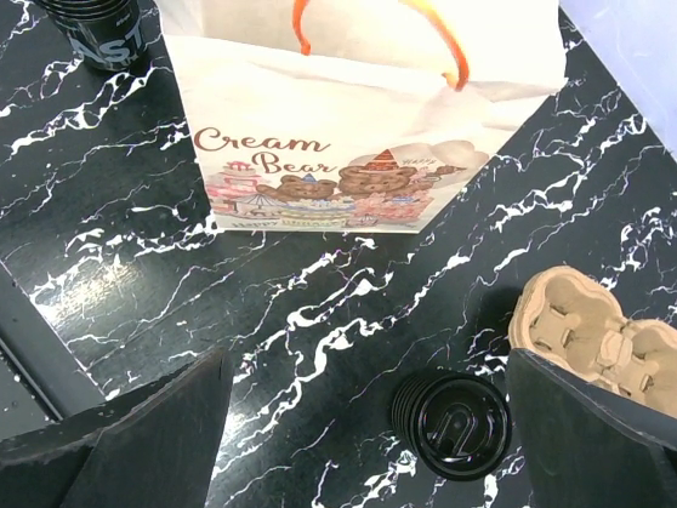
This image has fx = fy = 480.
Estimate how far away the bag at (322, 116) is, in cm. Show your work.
Actual size ≈ 20.1 cm
Edge pixels: (187, 116), (528, 116)
Apparent size = 528 − 187 = 341 px
Distance = focal length × actual size ÷ apparent size = 480 × 20.1 ÷ 341 = 28.3 cm
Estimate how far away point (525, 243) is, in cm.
55.0
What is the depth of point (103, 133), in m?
0.459
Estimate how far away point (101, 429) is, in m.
0.083
